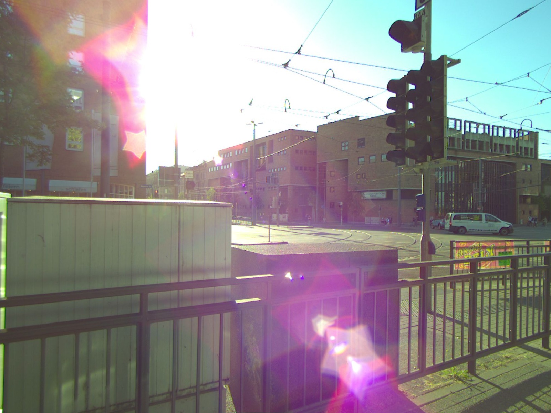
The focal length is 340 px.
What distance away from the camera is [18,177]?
73.8 ft

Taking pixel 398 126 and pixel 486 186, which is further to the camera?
pixel 486 186

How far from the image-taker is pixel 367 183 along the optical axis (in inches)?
2682

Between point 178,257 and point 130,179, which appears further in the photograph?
point 130,179

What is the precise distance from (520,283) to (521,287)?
62 centimetres

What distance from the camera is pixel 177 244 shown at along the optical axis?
15.1 meters

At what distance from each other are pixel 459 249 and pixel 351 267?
3.02 meters

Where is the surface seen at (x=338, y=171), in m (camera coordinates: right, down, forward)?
(13.59, -7.33, 74.41)

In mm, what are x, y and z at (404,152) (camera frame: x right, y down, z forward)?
(1977, -789, 5324)

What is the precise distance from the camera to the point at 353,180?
7054cm

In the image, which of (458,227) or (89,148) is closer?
(89,148)

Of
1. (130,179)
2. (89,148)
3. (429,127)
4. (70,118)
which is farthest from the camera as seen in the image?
(130,179)

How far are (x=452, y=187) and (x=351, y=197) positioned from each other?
801 inches

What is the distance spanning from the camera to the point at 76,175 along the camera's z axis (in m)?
24.6

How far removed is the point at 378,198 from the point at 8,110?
61.3 meters

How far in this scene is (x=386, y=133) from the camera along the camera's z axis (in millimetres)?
5424

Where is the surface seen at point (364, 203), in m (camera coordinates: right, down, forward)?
(17.69, -0.48, 68.59)

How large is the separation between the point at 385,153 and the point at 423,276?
460 cm

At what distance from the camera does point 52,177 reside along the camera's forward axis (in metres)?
23.8

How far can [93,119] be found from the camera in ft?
42.0

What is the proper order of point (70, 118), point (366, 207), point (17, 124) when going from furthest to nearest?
point (366, 207)
point (70, 118)
point (17, 124)

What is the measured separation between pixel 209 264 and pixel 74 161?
20.2 meters

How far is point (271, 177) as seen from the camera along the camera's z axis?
45.3 meters
